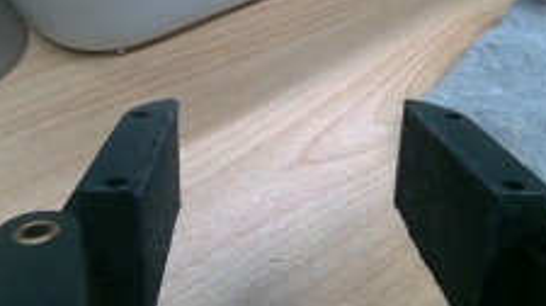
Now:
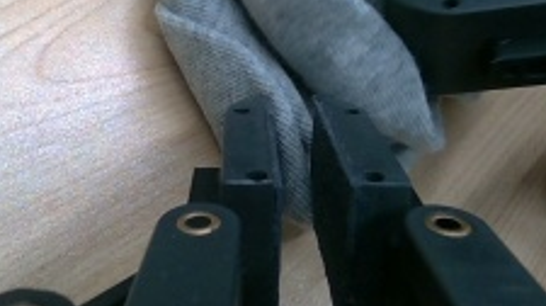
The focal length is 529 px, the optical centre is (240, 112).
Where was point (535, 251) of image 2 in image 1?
out of view
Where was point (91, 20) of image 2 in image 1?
[429, 69]
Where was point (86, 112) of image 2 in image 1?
hidden
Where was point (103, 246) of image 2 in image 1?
hidden
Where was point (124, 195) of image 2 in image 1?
hidden
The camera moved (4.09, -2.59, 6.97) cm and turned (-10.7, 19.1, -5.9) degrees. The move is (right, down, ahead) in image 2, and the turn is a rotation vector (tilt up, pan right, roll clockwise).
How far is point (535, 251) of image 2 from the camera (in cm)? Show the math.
In image 1: out of view, so can't triangulate
Depth ≈ 14.3 cm
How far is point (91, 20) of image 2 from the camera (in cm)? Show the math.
In image 1: (429, 69)
Lens distortion: small
With the camera's turn undone = (429, 69) rotated by (10.7, -19.1, 5.9) degrees = (256, -18)
Shift in x = 256 - 91 = 165 px
Pixels from centre = 256 - 240 = 16 px
Depth = (focal length · move right - pixels from centre · move ahead) / shift = (529 · 4.09 - 16 · 6.97) / 165 = (2163.61 - 111.52) / 165 = 2052.09 / 165 = 12.4 cm
